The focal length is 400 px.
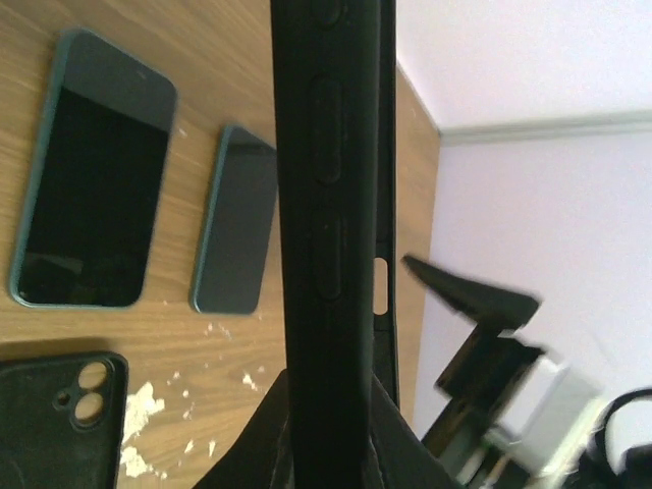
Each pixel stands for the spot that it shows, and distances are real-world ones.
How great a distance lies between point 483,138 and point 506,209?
16.2cm

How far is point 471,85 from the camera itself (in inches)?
27.52

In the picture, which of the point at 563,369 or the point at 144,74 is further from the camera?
the point at 144,74

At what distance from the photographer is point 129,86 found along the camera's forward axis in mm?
229

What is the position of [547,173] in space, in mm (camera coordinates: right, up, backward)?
(441, 148, -784)

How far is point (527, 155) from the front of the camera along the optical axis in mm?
807

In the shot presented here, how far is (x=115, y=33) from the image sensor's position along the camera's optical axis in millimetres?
231

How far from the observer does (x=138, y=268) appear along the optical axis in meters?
0.243

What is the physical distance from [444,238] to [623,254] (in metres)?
0.318

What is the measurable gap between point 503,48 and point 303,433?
67.8cm

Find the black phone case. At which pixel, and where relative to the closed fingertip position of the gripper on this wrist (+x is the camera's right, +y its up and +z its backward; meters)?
(326,203), offset (0.000, 0.040, 0.042)

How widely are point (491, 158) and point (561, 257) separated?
9.66 inches

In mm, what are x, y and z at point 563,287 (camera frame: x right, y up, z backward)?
(448, -73, -741)

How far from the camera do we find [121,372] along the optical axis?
237 millimetres

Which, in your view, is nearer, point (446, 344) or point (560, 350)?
point (560, 350)

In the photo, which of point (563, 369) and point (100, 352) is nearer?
point (563, 369)

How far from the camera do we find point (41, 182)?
0.196 meters

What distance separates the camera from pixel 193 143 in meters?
0.284
